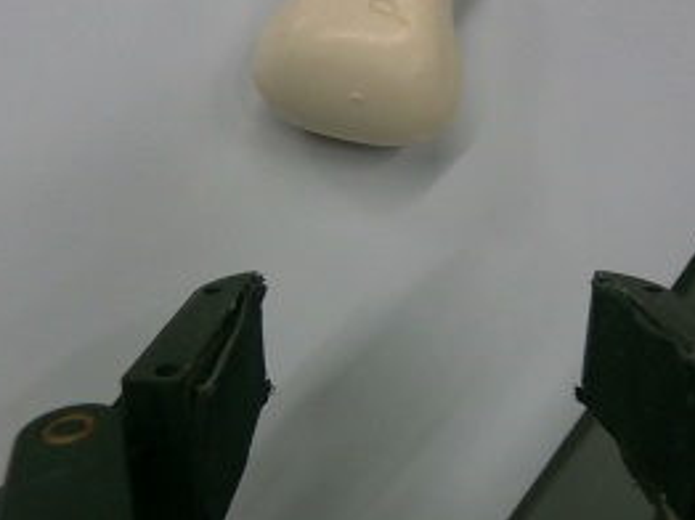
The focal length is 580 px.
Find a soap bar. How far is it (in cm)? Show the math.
Position in the image: (370, 43)
Opposite edges: (257, 37), (458, 52)
Apparent span = sqrt((458 - 257)^2 + (52 - 37)^2) = 202 px
Real span: about 4.8 cm
Depth = focal length * real span / apparent span = 580 * 4.8 / 202 = 13.8 cm
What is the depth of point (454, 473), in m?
0.128
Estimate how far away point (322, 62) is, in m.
0.128
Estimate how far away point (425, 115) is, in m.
0.135
